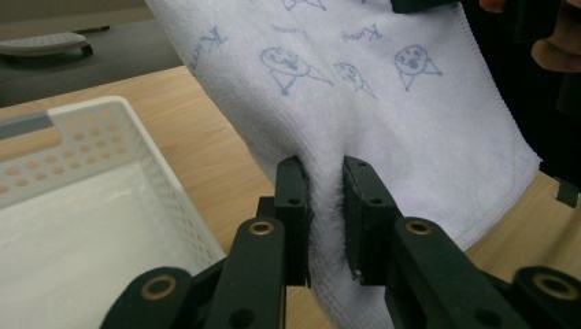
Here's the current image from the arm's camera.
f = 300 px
The photo places the spot at x=451, y=181 at a depth of 153 mm.
The distance from the spot at x=11, y=206 to the spot at x=451, y=181 is 384 mm.
In camera coordinates, the spot at x=150, y=52 has a depth of 1710 mm.
The camera is separated from the spot at x=11, y=206 by 290 mm.
The nearer to the camera, of the spot at x=336, y=176 and the spot at x=66, y=15, is the spot at x=336, y=176.
From where the picture was taken, the spot at x=156, y=88 is about 458 mm away.
Relative to the camera, the spot at x=333, y=213 sits at a depth of 95 mm.
